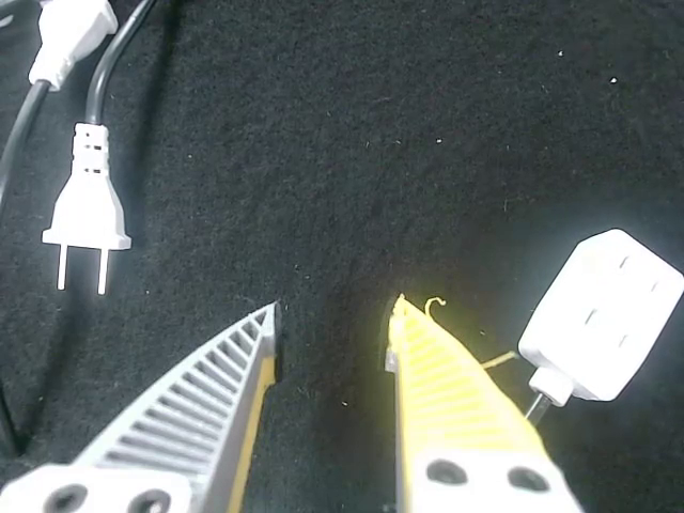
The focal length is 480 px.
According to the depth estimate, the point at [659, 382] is 16.1 cm from the camera.
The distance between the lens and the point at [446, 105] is 18.0 cm.
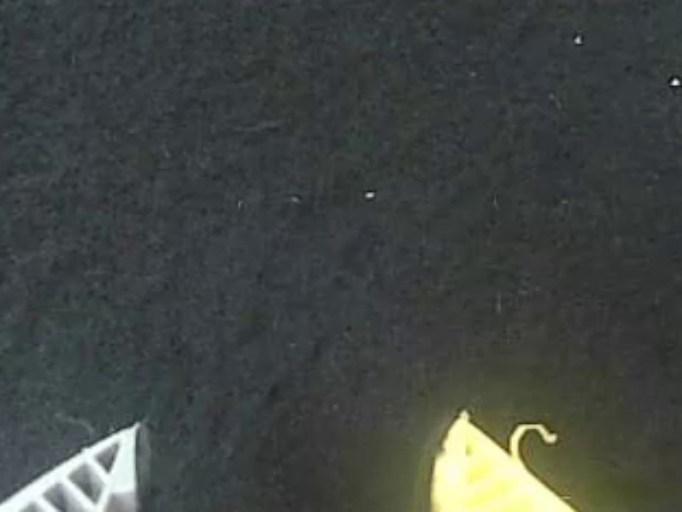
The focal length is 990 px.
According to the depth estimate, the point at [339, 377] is 18.3 cm from the camera.
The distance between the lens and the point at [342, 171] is 20.2 cm.
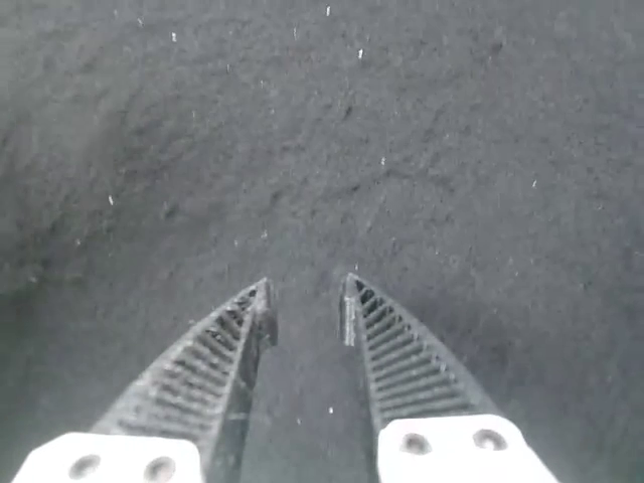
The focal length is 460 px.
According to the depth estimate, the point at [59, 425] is 16.0 cm from the camera.
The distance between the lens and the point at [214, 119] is 17.7 cm.
